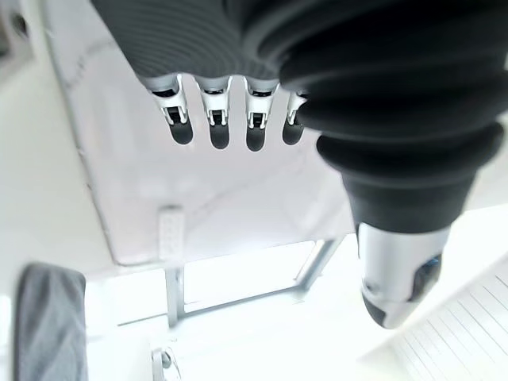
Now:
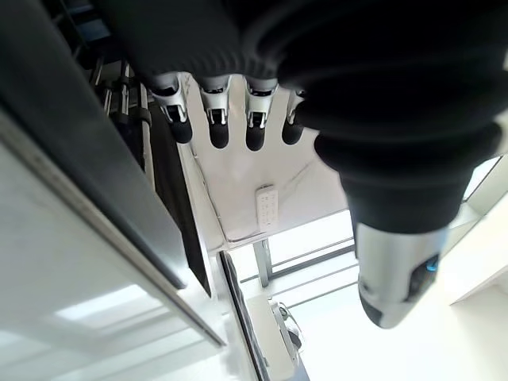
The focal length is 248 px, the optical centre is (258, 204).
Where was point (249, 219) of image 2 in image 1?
[148, 242]
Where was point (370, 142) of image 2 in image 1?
on the gripper
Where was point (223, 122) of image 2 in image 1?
on the gripper
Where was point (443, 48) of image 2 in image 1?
on the gripper
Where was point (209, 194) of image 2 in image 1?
[94, 200]
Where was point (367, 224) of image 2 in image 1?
on the gripper
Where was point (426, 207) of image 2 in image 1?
on the gripper
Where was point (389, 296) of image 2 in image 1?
moved
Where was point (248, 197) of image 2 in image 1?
[148, 214]
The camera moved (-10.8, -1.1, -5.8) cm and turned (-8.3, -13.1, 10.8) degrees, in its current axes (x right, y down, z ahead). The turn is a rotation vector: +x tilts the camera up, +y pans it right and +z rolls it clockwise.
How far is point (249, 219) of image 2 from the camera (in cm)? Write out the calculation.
Same point in image 1: (148, 242)
Lens distortion: small
Corrected for the turn = (148, 242) rotated by (8.3, 13.1, -10.8) degrees = (216, 218)
Disparity in x = 216 − 249 = -33 px
Pixels from centre = 216 − 258 = -42 px
Depth = (focal length × move right − pixels from centre × move ahead) / disparity = (248 × (-10.8) − (-42) × (-5.8)) / (-33) = (-2678.4 − 243.6) / (-33) = -2922 / (-33) = 88.5 cm
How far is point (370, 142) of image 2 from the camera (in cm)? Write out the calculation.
Same point in image 1: it moves with the camera, so can't triangulate
Depth ≈ 5.5 cm
